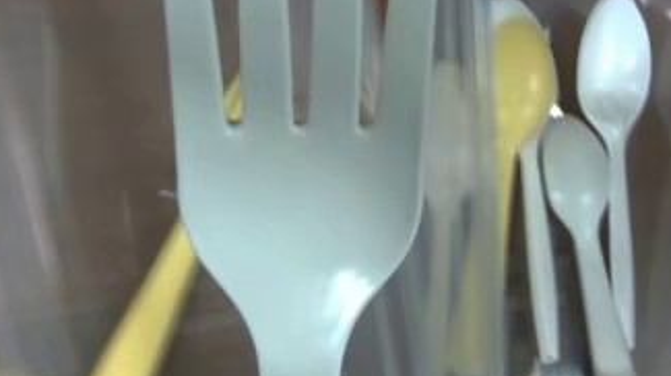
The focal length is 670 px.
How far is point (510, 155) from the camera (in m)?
0.30
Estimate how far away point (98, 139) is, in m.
0.28
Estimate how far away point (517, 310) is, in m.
0.32
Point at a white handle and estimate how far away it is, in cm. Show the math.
Position in the image: (533, 184)
Opposite edges: (529, 142), (550, 362)
Size in pixels = √((550 − 529)² + (362 − 142)²) = 221 px
True size ≈ 10.9 cm
Depth = focal length × true size / size in pixels = 670 × 10.9 / 221 = 33.0 cm
